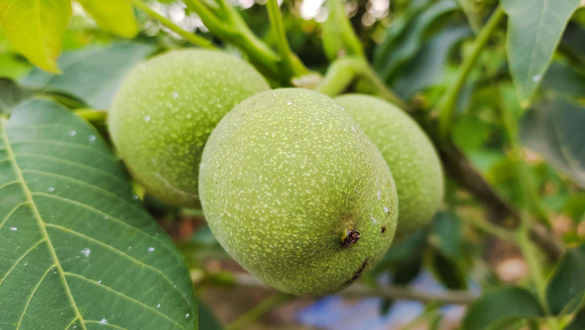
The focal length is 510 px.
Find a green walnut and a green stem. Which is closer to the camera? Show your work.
Green walnut: at (297, 192), depth ≈ 9.6 cm
Green stem: at (464, 72), depth ≈ 14.8 cm
Compare the depths: 9.6 < 14.8
Closer to the camera: green walnut
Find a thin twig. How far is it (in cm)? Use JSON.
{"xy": [380, 292], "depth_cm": 21.9}
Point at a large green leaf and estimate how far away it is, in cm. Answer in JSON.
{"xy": [92, 71], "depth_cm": 17.3}
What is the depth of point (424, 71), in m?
0.18
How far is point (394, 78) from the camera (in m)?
0.19
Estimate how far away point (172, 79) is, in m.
0.12
